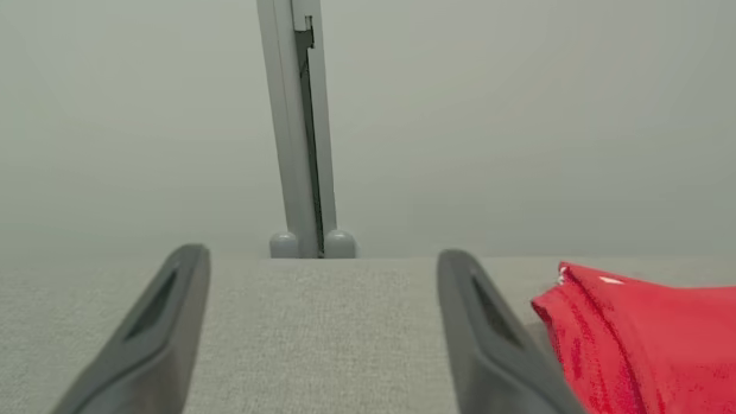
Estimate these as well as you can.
Is it the case that the spot at (588, 132) is closer to the camera than the spot at (387, 301)? Yes or no?
Answer: no
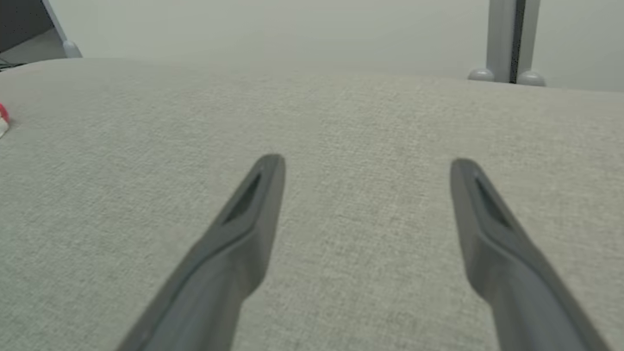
Is it the case that the spot at (1, 9) is closer to the camera than the spot at (172, 159)? Yes or no?
Answer: no
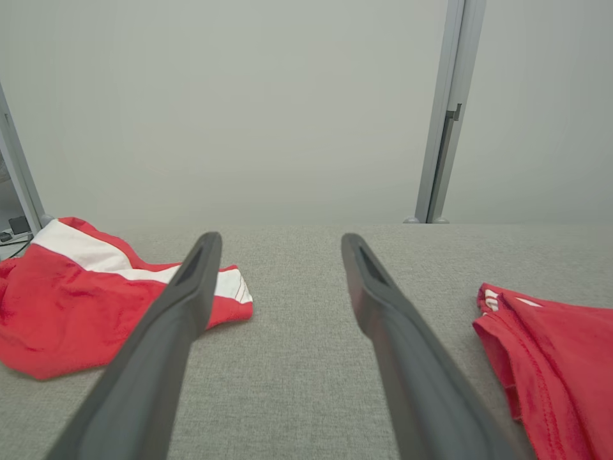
Is it the case that the spot at (495, 406) is closer to the camera than the spot at (334, 338)? Yes or no?
Answer: yes
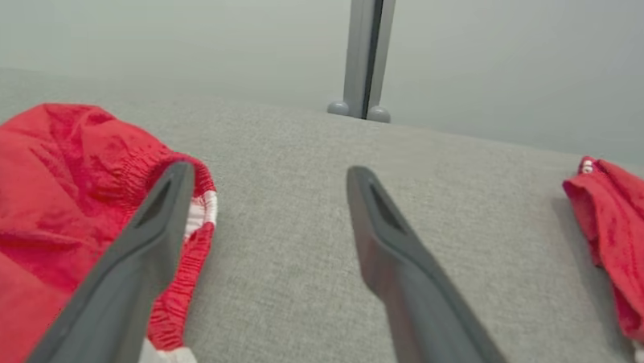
Is it the case that the spot at (166, 257) is closer to the camera than the spot at (28, 136)? Yes or no?
Answer: yes
